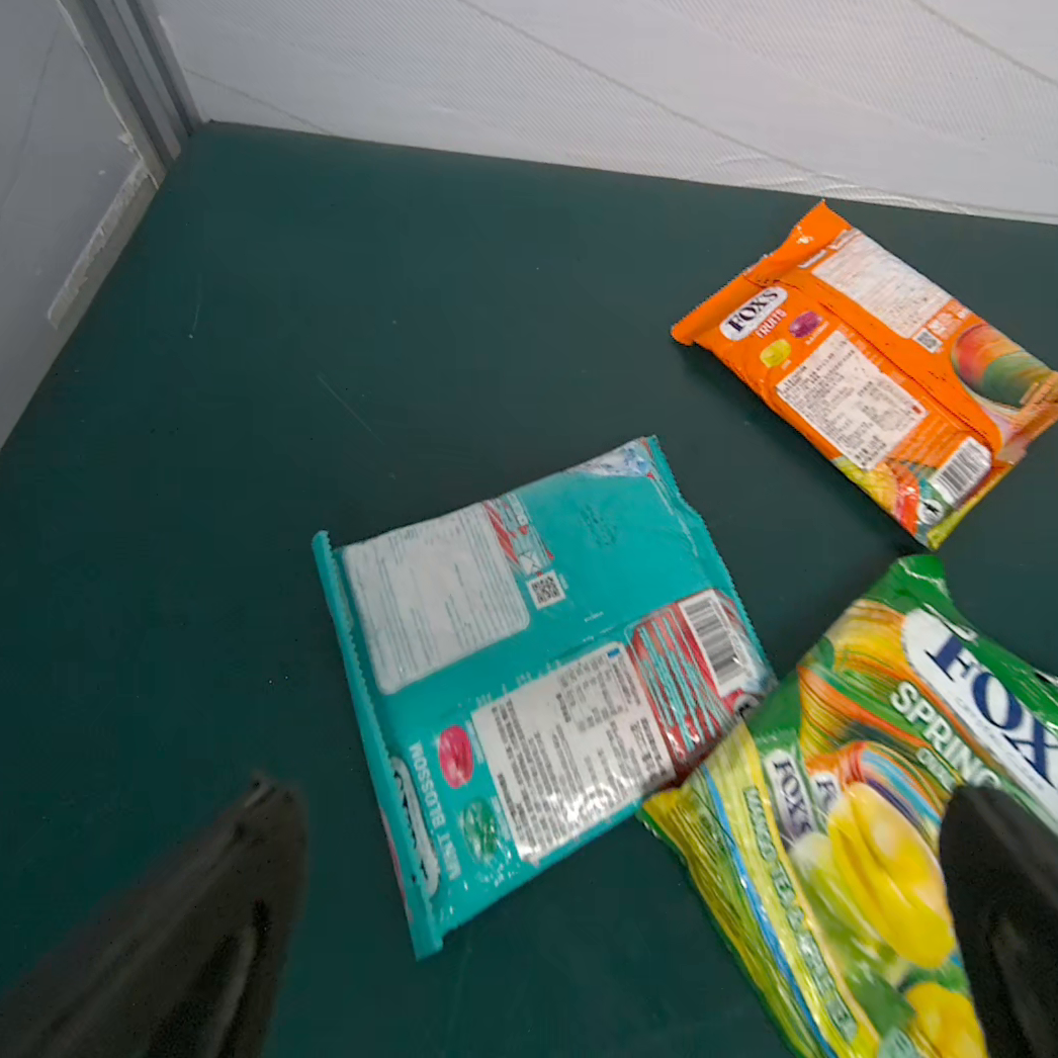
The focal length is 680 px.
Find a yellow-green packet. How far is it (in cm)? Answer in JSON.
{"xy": [922, 777], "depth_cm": 23.9}
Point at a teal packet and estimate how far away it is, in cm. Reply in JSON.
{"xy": [534, 675], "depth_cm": 24.5}
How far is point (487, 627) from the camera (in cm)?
25.2
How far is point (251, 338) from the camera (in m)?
0.339
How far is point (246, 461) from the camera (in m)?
0.304
